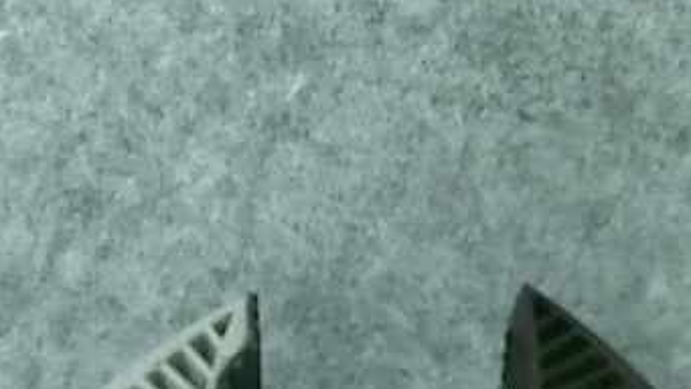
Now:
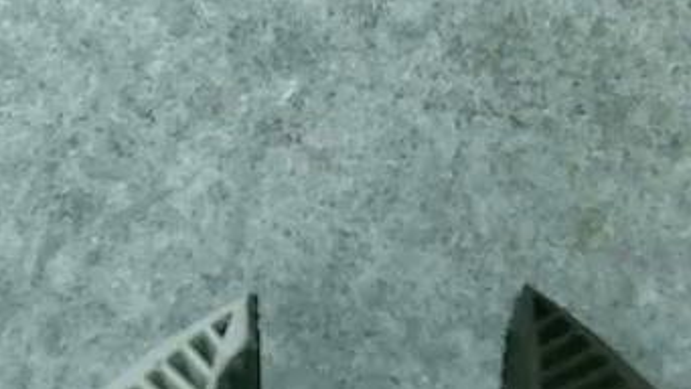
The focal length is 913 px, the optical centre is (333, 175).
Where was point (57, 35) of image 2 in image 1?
[66, 31]
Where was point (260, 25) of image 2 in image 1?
[267, 20]
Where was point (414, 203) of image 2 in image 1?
[422, 197]
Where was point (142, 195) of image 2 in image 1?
[151, 190]
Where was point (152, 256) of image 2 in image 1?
[162, 251]
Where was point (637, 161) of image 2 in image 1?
[644, 154]
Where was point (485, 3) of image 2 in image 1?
out of view
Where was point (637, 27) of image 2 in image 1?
[643, 21]
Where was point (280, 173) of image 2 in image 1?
[288, 168]
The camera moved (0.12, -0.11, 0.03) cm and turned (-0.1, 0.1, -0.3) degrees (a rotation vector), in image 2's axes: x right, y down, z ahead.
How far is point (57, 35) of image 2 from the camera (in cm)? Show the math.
In image 1: (66, 31)
Lens distortion: small
With the camera's turn undone = (66, 31) rotated by (0.1, -0.1, 0.3) degrees = (65, 28)
Parallax in x = 65 - 57 = 8 px, too small to triangulate
Depth by eye ≈ 14.7 cm
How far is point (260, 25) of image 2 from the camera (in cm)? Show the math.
In image 1: (267, 20)
Lens distortion: small
With the camera's turn undone = (267, 20) rotated by (0.1, -0.1, 0.3) degrees = (266, 18)
Parallax in y = 18 - 25 = -7 px, too small to triangulate
Depth by eye ≈ 15.4 cm
